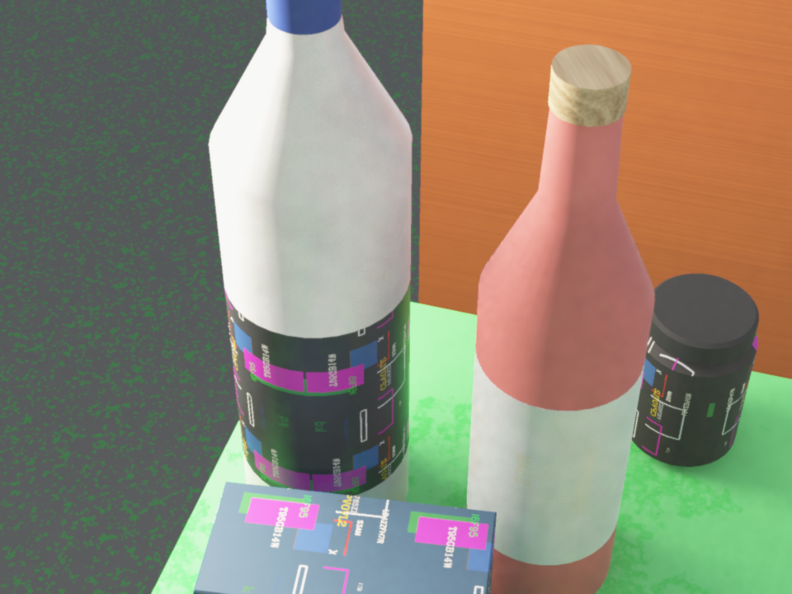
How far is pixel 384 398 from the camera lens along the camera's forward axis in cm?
68.7

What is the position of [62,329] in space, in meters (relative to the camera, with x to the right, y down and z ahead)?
(-0.481, 0.047, 2.059)

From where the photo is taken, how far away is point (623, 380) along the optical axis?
61.5 centimetres

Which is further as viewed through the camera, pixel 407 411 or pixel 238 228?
pixel 407 411

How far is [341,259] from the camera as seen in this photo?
0.611 m

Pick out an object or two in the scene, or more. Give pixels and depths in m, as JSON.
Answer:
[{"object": "bottle", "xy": [317, 260], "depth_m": 0.609}]

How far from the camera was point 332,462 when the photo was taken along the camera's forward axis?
699 millimetres

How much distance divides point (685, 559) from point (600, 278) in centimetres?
22.6

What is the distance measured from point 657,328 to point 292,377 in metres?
0.197

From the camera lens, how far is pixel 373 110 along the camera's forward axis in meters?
0.593

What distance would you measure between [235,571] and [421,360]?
240 mm

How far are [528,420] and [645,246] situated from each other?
595 millimetres

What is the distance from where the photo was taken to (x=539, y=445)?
632 millimetres

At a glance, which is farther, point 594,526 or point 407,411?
point 407,411

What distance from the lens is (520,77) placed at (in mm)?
1116

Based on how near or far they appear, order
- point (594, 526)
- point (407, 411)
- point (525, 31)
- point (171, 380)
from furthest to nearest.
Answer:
1. point (171, 380)
2. point (525, 31)
3. point (407, 411)
4. point (594, 526)

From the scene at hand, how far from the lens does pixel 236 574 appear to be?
25.17 inches

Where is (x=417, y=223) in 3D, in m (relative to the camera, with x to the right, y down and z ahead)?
(0.033, -0.114, 2.232)
